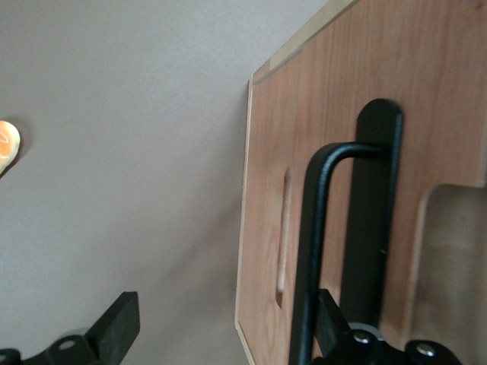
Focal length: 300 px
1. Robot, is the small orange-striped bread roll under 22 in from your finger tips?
Yes
